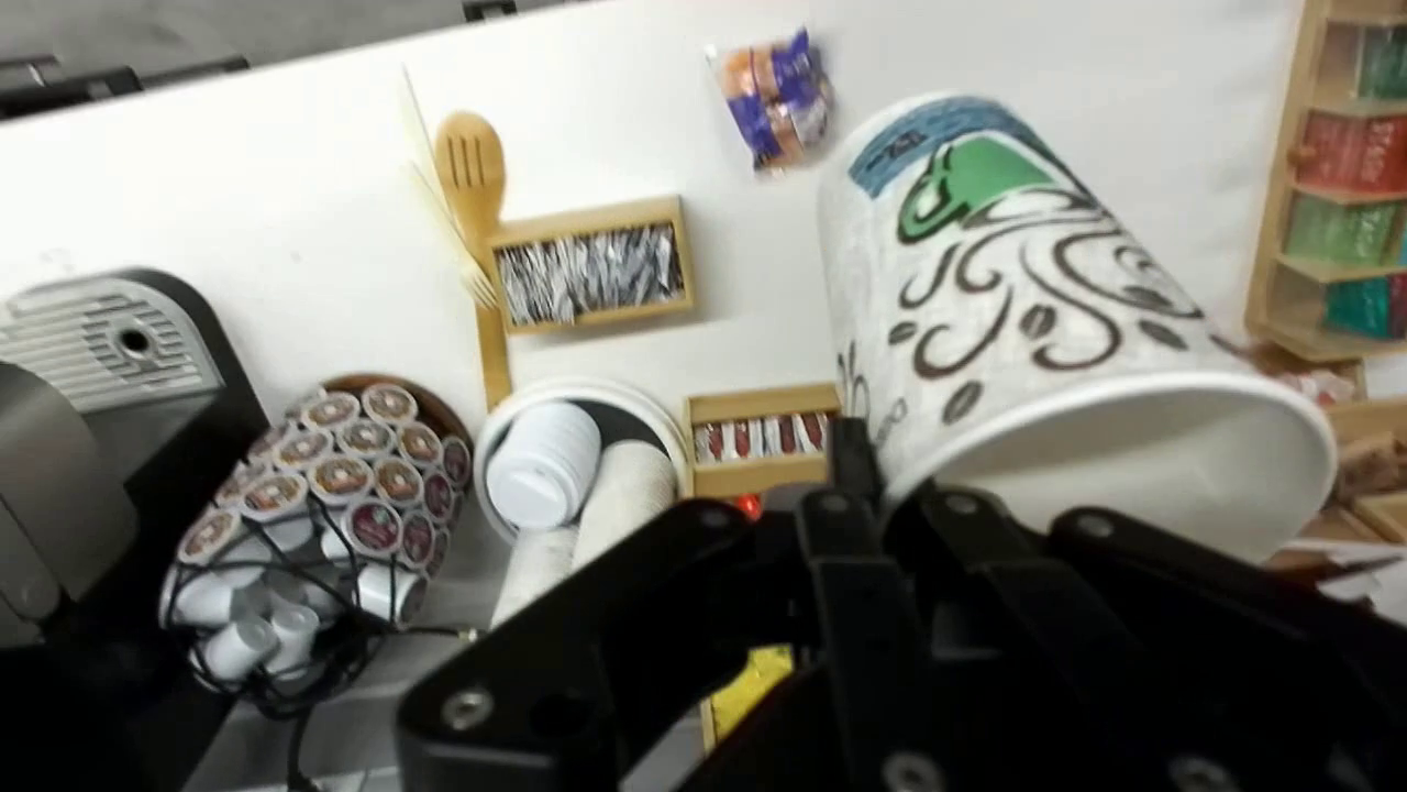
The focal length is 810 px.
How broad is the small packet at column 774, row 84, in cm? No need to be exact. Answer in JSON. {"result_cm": 9}
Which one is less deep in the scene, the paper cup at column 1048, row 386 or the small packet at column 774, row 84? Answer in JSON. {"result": "paper cup"}
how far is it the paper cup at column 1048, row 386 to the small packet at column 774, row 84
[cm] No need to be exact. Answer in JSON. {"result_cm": 62}
